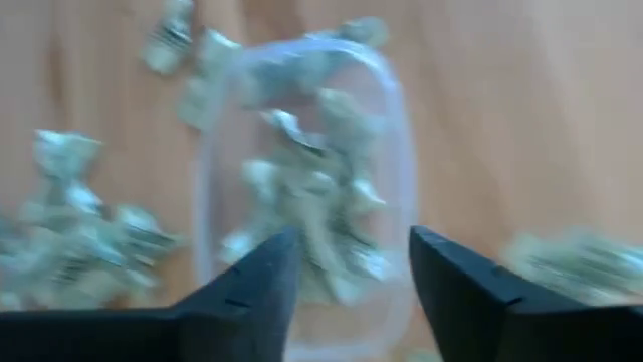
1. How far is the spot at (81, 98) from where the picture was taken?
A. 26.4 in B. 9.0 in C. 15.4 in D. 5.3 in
B
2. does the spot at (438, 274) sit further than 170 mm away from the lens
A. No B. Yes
A
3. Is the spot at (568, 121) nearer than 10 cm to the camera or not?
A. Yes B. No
B
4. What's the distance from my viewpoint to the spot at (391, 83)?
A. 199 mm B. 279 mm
A
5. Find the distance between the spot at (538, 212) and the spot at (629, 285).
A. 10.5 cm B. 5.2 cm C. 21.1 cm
B
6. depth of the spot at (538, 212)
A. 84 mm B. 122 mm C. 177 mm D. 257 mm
C
